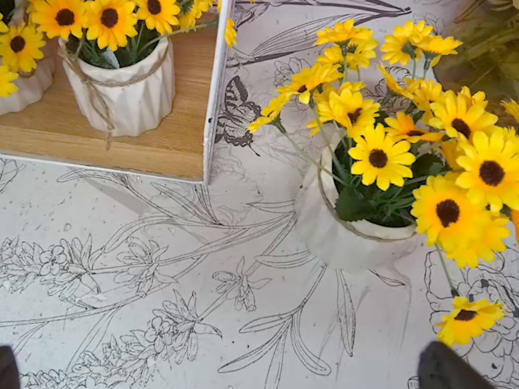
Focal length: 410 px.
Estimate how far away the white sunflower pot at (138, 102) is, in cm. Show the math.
Actual span ≈ 8.0 cm
Edge pixels: (77, 104), (173, 81)
Span in pixels = √((173 − 77)² + (104 − 81)²) = 99 px
Distance from the camera = focal length × actual span ÷ span in pixels = 410 × 8.0 ÷ 99 = 33.1 cm
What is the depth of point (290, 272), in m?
0.33
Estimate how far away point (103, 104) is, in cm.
32.6
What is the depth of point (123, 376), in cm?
28.9
